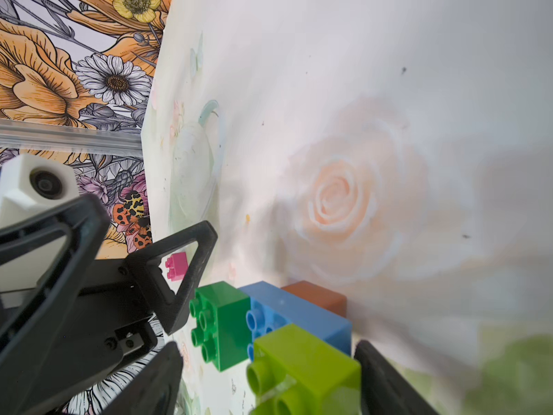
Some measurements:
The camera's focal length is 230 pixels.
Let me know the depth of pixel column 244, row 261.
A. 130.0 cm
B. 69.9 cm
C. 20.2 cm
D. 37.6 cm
C
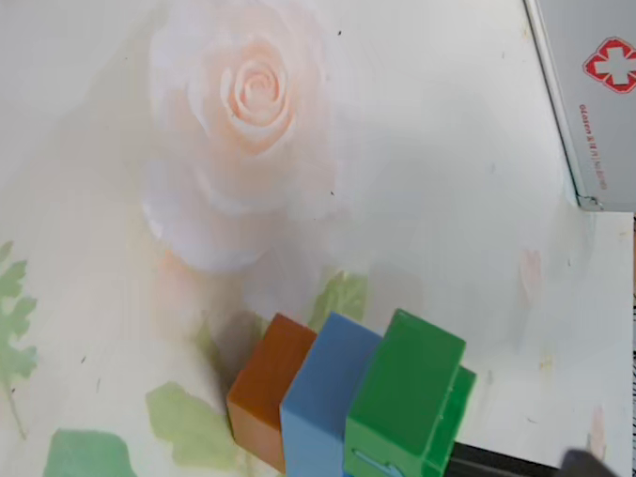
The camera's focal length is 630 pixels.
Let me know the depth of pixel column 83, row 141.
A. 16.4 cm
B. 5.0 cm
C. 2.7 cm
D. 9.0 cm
A
